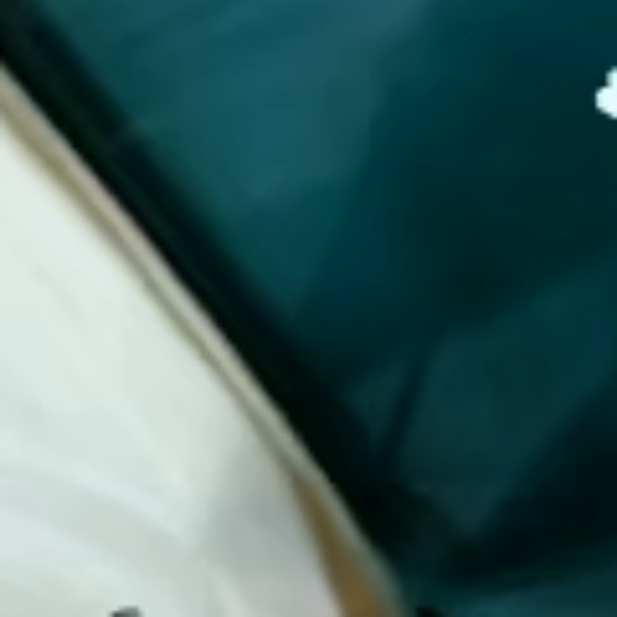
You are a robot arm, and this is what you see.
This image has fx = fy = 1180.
### Distance of the spot at <259, 156> relative to the spot at <48, 89>? (Unit: inches) Digits only.
1.0

### Tell me how far into the scene the spot at <48, 89> sits, measured from the camera. (Unit: inches) Digits only.
5.2

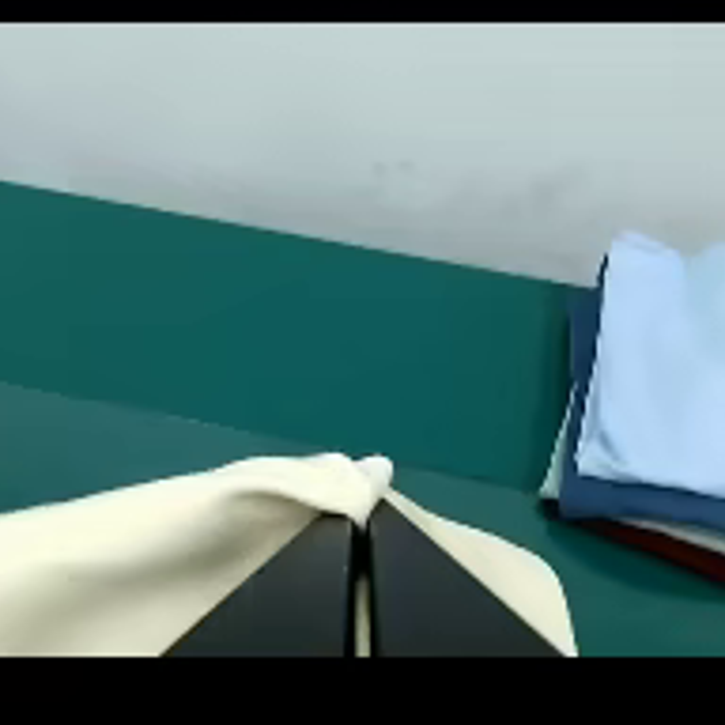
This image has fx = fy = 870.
### Distance of the spot at <281, 628> relative to the spot at <409, 458>? (Unit: inches) Digits only.
28.6

### Tell me how far into the scene the spot at <337, 632> sits, measured from the camera. (Unit: inches) Digits only.
4.3

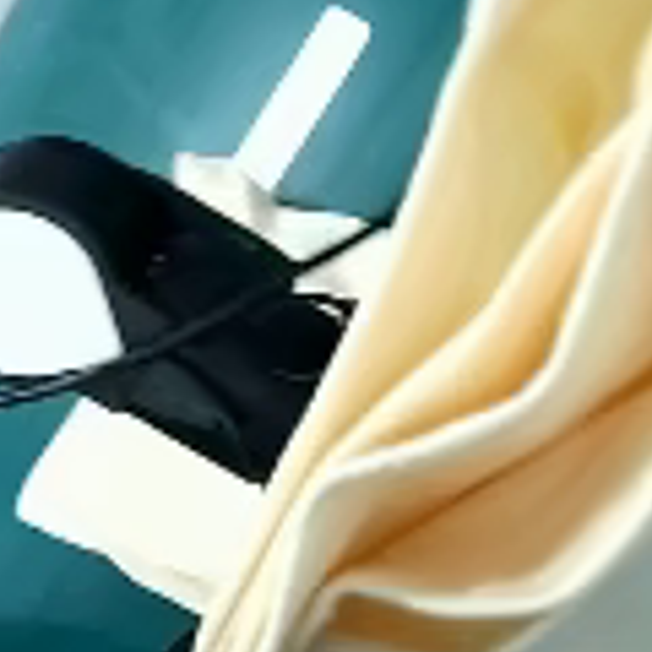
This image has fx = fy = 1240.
### Distance of the spot at <133, 263> relative to the spot at <301, 377>? (Unit: inches) Digits only.
2.6

### Tell me how far into the scene the spot at <138, 480> sits, measured from the camera. (Unit: inches) Digits only.
23.0

